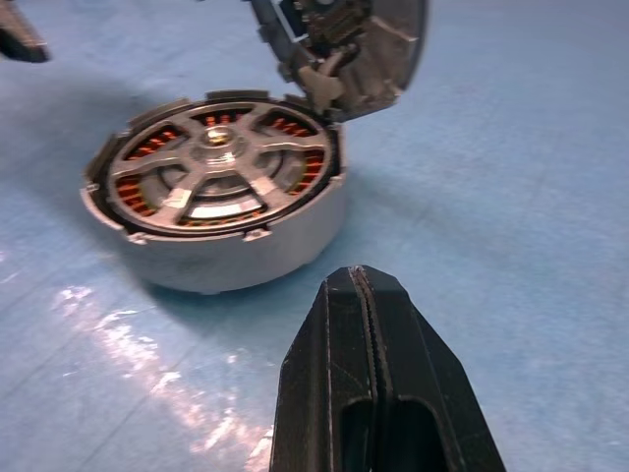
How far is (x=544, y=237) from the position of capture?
0.165 metres

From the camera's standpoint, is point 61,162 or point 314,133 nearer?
point 314,133

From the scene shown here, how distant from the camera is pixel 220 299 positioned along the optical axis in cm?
14.4

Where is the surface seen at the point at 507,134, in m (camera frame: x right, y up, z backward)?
(0.112, 0.058, -0.218)

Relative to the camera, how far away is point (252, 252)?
0.416 feet

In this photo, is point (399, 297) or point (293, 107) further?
point (293, 107)

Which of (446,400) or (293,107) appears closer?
(446,400)

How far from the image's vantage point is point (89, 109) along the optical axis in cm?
24.4

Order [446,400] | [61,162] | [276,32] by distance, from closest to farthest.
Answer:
[446,400], [276,32], [61,162]

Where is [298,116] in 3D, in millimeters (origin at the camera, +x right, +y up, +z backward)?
(-5, 53, -171)

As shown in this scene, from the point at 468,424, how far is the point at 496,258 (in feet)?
0.366

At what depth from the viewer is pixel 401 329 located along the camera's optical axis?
0.071m

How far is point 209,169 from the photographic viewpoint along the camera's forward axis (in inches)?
5.75

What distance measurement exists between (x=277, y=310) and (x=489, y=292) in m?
0.079

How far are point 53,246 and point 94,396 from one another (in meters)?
0.077

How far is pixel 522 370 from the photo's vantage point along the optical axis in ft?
0.410

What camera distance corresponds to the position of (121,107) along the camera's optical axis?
24.4cm

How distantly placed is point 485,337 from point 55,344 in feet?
0.483

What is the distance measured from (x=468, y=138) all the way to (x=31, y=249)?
0.221 m

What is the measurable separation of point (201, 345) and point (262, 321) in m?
0.022

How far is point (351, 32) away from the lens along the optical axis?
0.135 metres

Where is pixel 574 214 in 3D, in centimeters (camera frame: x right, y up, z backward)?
(12.0, 1.0, -17.4)

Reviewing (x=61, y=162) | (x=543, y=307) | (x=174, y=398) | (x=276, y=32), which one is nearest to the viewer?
(x=174, y=398)
